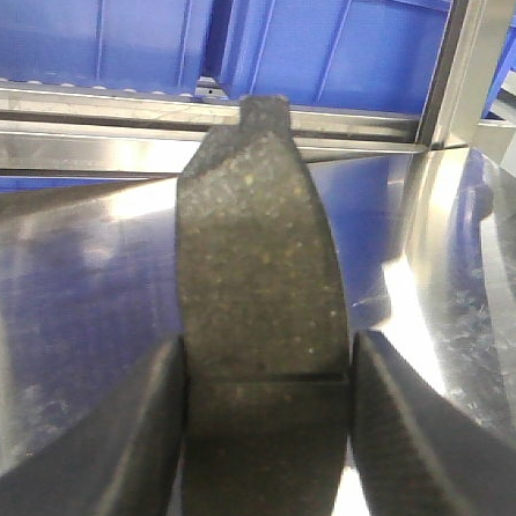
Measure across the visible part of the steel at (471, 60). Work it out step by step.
Real span: about 7.1 cm
Edge pixels: (441, 52), (495, 67)
Span in the image = sqrt((495 - 441)^2 + (67 - 52)^2) = 56 px
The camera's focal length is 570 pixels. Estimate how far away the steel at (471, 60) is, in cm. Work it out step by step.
Depth = focal length * real span / span in the image = 570 * 7.1 / 56 = 72.3 cm
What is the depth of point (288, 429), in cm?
10.9
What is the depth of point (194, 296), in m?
0.103
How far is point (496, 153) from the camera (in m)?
0.846
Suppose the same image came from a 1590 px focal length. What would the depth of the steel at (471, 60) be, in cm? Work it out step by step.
Depth = focal length * real span / span in the image = 1590 * 7.1 / 56 = 201.6 cm
